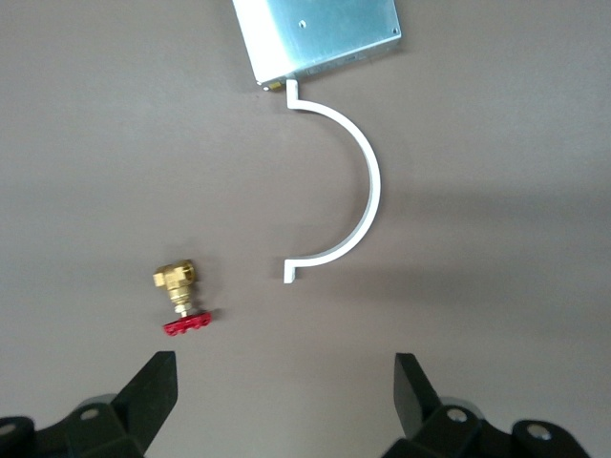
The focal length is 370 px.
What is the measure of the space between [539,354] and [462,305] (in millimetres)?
106

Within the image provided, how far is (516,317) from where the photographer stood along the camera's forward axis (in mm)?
399

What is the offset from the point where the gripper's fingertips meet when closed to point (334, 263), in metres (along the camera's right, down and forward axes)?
(0.038, -0.029, 0.234)

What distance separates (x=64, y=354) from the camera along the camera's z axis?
443mm

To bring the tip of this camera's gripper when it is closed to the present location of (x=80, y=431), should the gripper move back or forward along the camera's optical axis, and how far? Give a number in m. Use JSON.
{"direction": "back", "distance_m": 0.067}

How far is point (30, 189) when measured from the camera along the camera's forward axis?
399 mm

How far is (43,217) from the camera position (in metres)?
0.406

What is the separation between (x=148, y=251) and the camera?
0.408m

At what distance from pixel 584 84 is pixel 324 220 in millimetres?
278

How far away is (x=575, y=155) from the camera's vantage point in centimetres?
35.9

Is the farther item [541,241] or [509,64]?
[541,241]

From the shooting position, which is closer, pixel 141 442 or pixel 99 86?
pixel 141 442

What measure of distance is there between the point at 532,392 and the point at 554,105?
1.025 ft

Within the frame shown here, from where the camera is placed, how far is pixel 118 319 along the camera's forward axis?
428 millimetres

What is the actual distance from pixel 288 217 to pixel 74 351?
0.309 meters

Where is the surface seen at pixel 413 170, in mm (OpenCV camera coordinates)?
(106, -63, 371)

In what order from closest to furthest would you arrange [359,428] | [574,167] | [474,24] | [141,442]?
1. [141,442]
2. [474,24]
3. [574,167]
4. [359,428]

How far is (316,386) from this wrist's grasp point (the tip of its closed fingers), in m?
0.294

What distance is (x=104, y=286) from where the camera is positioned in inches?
16.53

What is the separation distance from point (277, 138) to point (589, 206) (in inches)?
12.67

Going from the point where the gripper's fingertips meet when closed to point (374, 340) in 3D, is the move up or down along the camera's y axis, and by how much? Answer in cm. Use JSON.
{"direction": "down", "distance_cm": 5.8}

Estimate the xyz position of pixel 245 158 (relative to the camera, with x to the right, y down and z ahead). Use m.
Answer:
(-0.064, -0.076, 0.379)

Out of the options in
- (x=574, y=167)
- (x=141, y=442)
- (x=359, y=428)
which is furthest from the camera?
(x=359, y=428)

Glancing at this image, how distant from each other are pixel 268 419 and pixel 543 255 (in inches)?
14.26

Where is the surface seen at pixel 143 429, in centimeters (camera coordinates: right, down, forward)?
(-5.5, 6.6, 12.3)

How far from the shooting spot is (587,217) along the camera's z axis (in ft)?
1.219

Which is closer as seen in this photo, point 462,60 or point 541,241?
point 462,60
